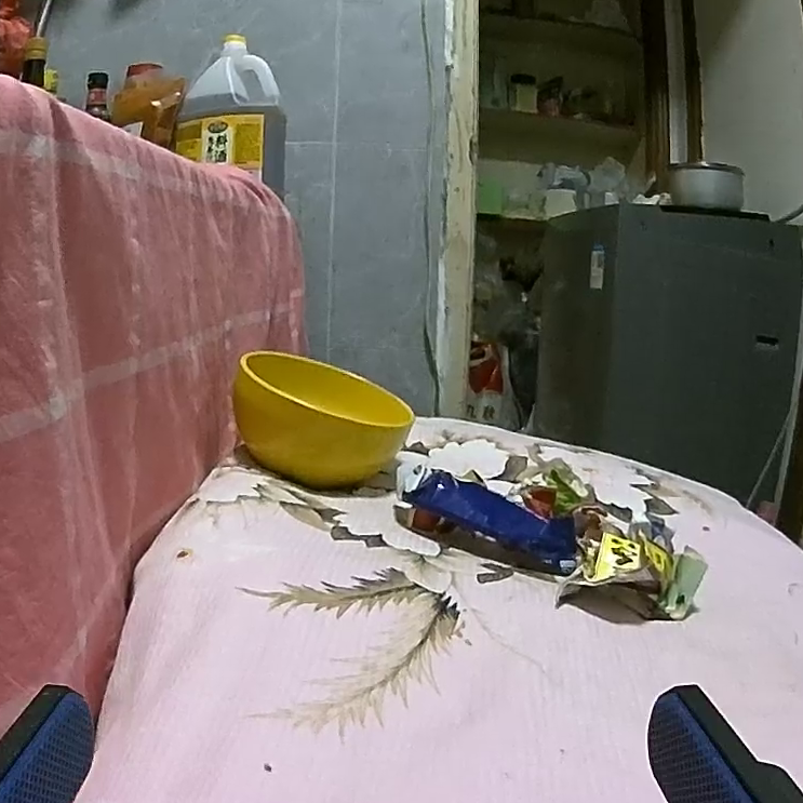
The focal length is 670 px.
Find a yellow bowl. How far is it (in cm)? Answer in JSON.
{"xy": [320, 425], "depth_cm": 43.7}
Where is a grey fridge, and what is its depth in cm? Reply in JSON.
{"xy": [669, 312], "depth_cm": 123.8}
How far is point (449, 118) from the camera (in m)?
0.829
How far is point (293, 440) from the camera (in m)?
0.448
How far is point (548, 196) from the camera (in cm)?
206.1
